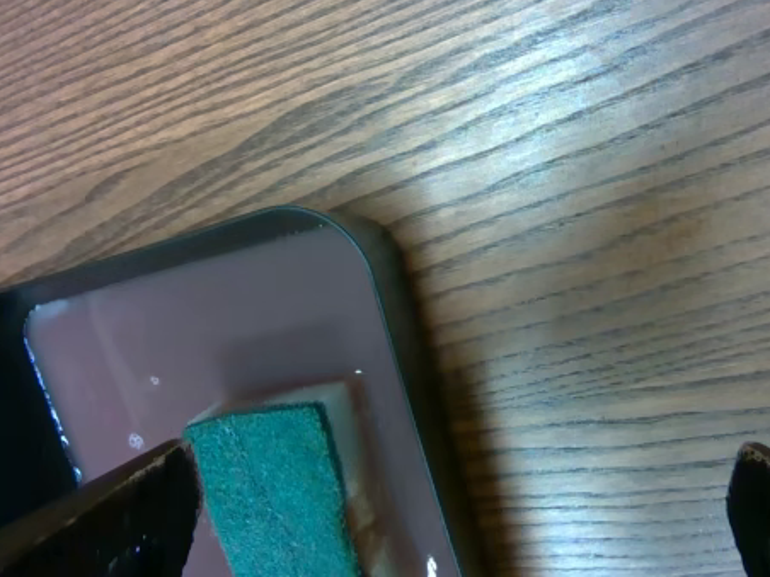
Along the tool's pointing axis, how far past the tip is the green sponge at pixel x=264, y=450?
I'd say 6.6 cm.
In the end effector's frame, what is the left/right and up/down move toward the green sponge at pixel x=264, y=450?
Aligning the claw with the green sponge at pixel x=264, y=450 in the gripper's own frame takes 6.4 cm to the left and 5.7 cm down.
